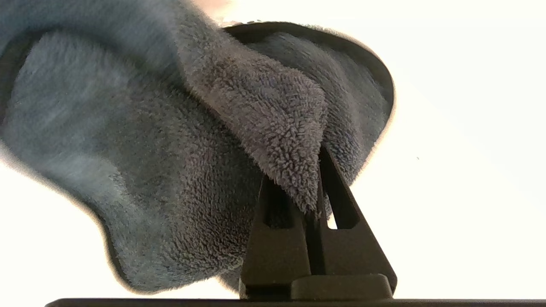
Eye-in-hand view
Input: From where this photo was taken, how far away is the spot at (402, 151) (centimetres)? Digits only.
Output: 17.9
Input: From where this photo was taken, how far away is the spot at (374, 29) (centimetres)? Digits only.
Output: 16.1
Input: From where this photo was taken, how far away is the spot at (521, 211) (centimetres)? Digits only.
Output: 18.4
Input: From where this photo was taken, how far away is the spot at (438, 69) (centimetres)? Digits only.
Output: 16.5
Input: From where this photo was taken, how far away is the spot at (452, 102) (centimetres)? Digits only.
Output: 17.0
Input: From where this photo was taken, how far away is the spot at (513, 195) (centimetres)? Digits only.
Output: 18.1
